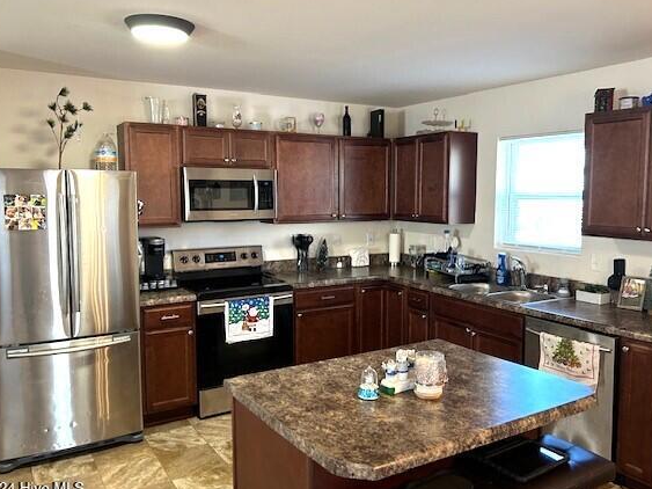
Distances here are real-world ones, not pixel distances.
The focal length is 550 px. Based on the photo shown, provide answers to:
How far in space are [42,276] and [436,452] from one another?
259cm

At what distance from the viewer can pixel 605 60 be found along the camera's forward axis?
3.41 metres

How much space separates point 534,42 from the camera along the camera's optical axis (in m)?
2.99

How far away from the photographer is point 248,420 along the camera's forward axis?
2.14 metres

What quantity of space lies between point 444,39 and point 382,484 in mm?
2250

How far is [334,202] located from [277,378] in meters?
2.78

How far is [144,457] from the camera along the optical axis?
344 centimetres

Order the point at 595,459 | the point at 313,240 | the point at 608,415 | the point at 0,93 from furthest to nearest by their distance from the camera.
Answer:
the point at 313,240 → the point at 0,93 → the point at 608,415 → the point at 595,459

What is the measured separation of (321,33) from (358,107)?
2411 mm

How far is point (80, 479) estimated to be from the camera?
3.18 metres

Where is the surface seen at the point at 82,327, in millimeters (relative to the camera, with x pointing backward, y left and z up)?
(-3375, 1481, -504)

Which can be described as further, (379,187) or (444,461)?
(379,187)

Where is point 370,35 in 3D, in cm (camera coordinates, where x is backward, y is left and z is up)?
(-289, -23, 111)

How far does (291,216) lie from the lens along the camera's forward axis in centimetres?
463

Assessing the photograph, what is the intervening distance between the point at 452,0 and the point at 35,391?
310cm

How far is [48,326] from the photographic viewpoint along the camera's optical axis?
327cm

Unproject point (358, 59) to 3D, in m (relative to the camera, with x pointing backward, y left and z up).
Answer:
(-3.42, -0.20, 1.16)

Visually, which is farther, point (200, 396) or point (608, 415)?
point (200, 396)

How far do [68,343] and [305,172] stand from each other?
2.26 meters

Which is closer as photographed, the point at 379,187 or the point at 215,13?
the point at 215,13

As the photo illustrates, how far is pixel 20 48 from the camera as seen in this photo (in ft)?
10.5

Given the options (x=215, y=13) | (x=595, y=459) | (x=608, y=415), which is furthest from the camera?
(x=608, y=415)

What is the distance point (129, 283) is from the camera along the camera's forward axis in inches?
139
